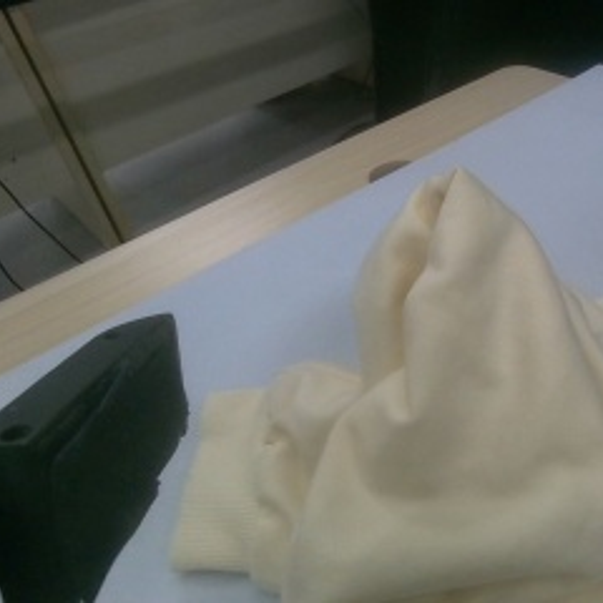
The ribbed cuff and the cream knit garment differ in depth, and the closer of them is the cream knit garment.
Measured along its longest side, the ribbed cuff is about 7.6 centimetres.
